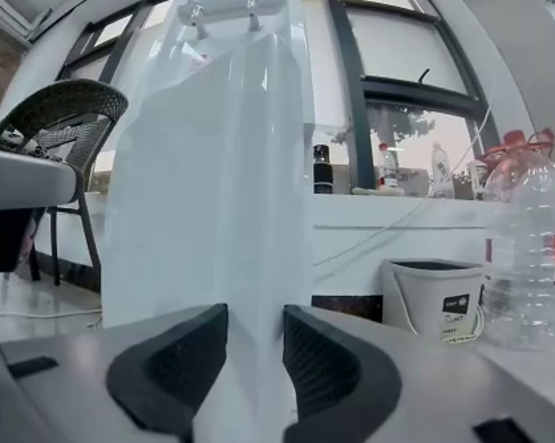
Of the point at x=221, y=41 and the point at x=384, y=118, the one with the larger depth is the point at x=384, y=118.
The z-distance from the camera to the point at x=440, y=231 is 0.534 m.
From where the picture was taken, the point at x=375, y=101 is about 0.950 m away.
The depth of the point at x=397, y=183 is 0.645 m.
From the lens, the point at x=162, y=44 is about 0.243 m away.
The depth of the point at x=118, y=60 is 1.008 m.
